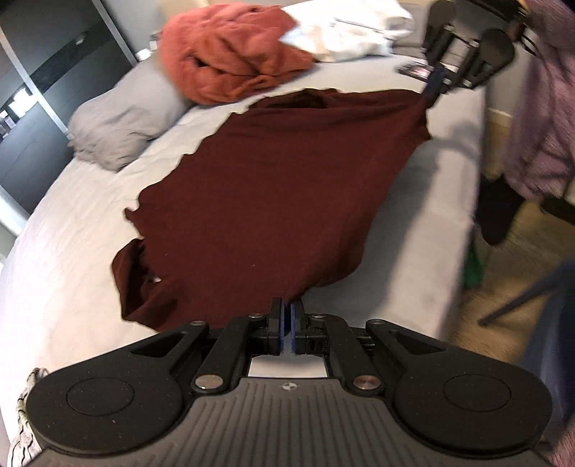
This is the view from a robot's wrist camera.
Question: Is the distance from the camera to the spot at (279, 318) smaller than the distance from the camera to the spot at (414, 55)? (Y/N)
Answer: Y

Question: Is the distance from the camera to the spot at (125, 159) smaller than the distance from the camera to the spot at (374, 256)? (Y/N)
Answer: N

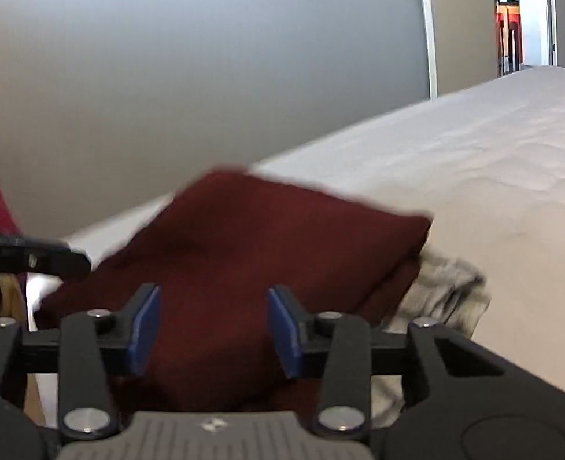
Question: Is the distance from the camera to the spot at (368, 77) smaller than the distance from the camera to the spot at (128, 344)? (Y/N)
Answer: N

Question: Is the distance from the camera to the spot at (544, 346) smaller than the distance from the camera to the spot at (159, 49)? (Y/N)
Answer: Y

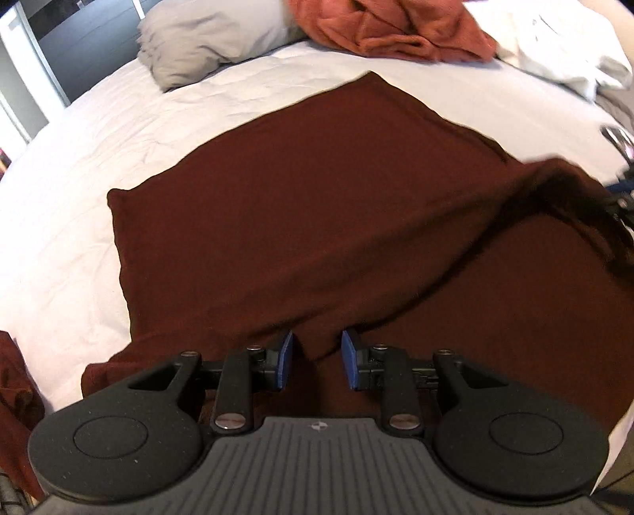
Question: Is the distance from the camera to the spot at (238, 27) smaller than the distance from the camera to the spot at (328, 140)? (Y/N)
Answer: N

Question: Is the distance from the camera to the spot at (504, 342) smaller than the distance from the camera to the spot at (162, 327)? (Y/N)
Answer: Y

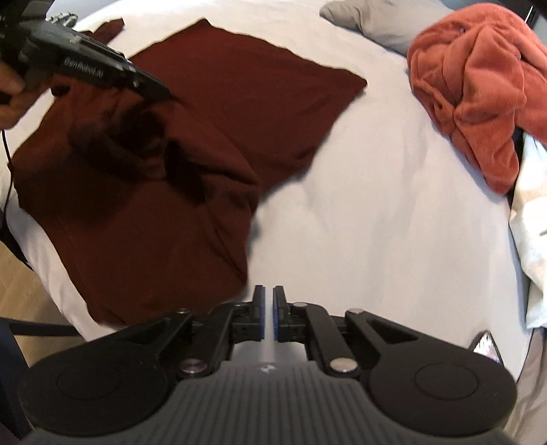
Question: Is the distance from the camera to the spot at (457, 205) smaller than the distance from the camera to the spot at (110, 246)? (Y/N)
Answer: N

Question: Is the distance from the camera to the spot at (173, 84) smaller than the distance from the camera to the spot at (401, 105)? (Y/N)
Answer: Y

